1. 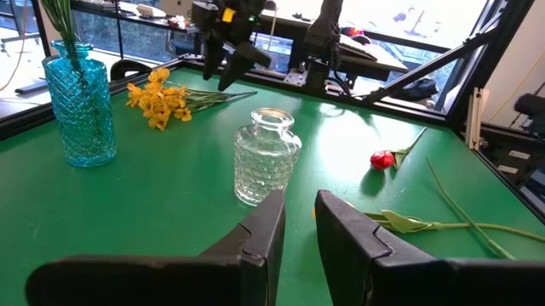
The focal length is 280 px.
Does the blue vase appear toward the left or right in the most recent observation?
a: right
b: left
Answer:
b: left
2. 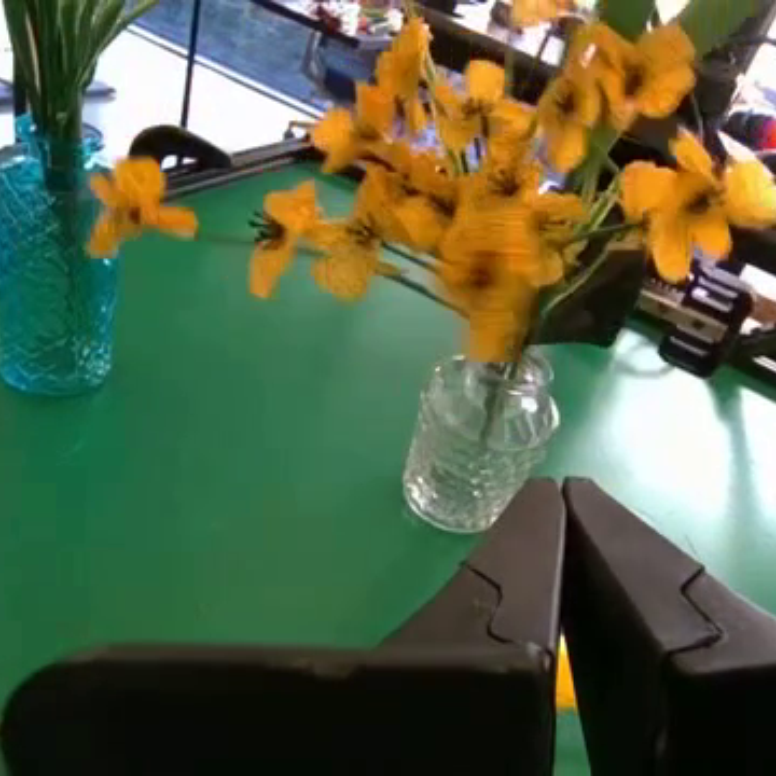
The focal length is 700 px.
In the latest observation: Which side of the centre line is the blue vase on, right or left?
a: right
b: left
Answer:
b: left
